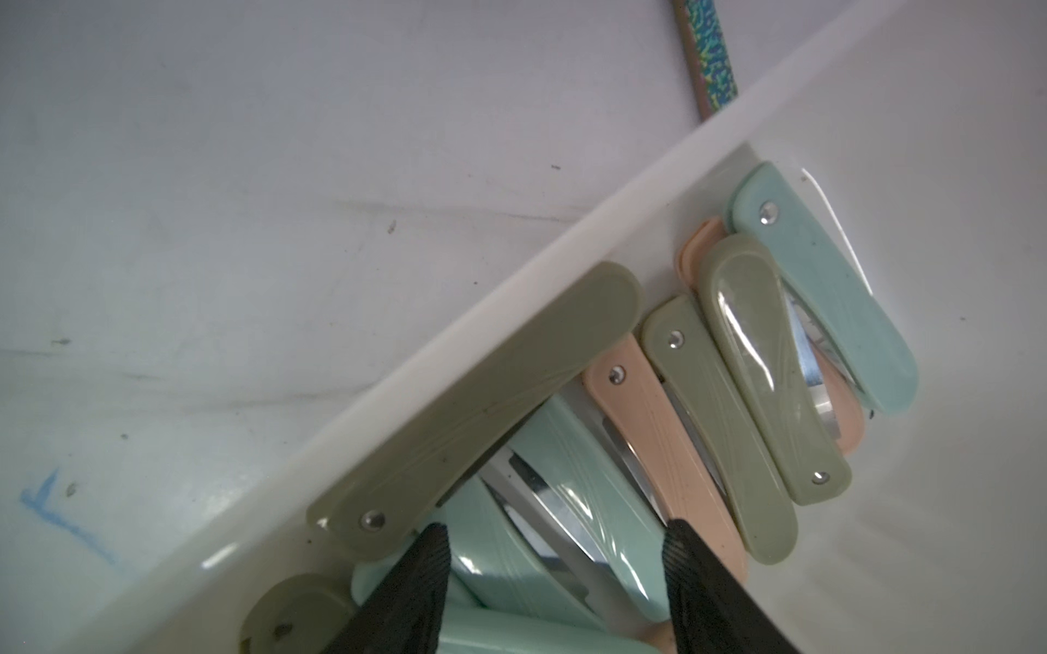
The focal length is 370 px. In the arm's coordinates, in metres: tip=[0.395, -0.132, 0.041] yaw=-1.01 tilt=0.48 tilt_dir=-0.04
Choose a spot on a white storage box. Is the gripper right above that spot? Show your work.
White storage box: at (943, 587)
Going straight down, the gripper lands at: (520, 490)
Error right in the picture ≈ 0.128 m
Error up in the picture ≈ -0.031 m
Picture right, in the arm's axes = (cos(yaw), sin(yaw)) = (cos(-1.01), sin(-1.01)) = (0.532, -0.847)
Picture up, in the arm's axes = (-sin(yaw), cos(yaw)) = (0.847, 0.532)
Move = error right × picture right + error up × picture up = 0.128 × (0.532, -0.847) + (-0.031) × (0.847, 0.532) = (0.042, -0.125) m
Goal = tip + move = (0.395, -0.132) + (0.042, -0.125) = (0.437, -0.257) m
Length of the move = √(0.042² + (-0.125)²) = 0.132 m
Lined up (within 0.02 m)? 0.132 ≥ 0.02, so no
